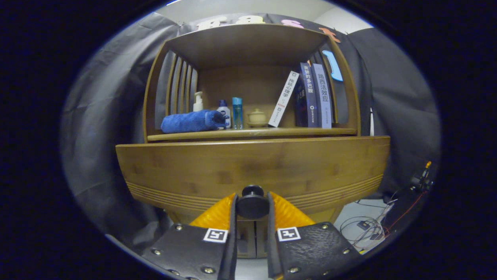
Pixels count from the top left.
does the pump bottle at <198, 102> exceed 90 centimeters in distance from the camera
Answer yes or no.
No.
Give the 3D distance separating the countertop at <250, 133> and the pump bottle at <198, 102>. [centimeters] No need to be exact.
37
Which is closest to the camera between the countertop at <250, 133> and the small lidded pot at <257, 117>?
countertop
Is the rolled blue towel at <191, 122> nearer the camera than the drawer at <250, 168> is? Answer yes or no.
No.
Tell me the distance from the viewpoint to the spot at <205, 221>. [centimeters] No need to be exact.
8
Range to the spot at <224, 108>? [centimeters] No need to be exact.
52
